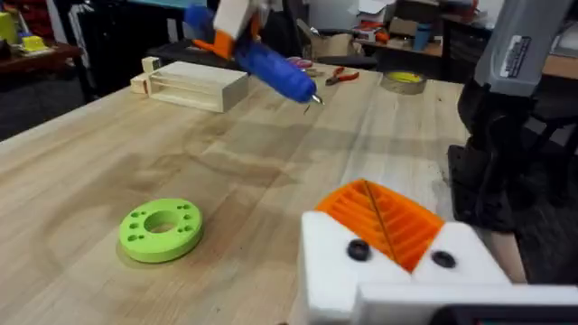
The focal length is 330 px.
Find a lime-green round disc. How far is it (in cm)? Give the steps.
Location: (161, 226)
Edges: (119, 230), (201, 230)
Apparent span = 201 − 119 = 82 px
True span ≈ 8.7 cm
Distance from the camera = focal length × true span / apparent span = 330 × 8.7 / 82 = 35.0 cm
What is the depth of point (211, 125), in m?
0.619
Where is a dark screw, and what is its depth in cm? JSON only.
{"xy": [358, 247], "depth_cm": 11.6}
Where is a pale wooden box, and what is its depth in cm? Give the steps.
Location: (203, 87)
Edges: (148, 78), (247, 94)
Apparent span = √((247 − 148)² + (94 − 78)²) = 100 px
True span ≈ 21.2 cm
Distance from the camera = focal length × true span / apparent span = 330 × 21.2 / 100 = 70.0 cm
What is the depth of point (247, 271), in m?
0.342
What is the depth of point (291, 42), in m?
1.476
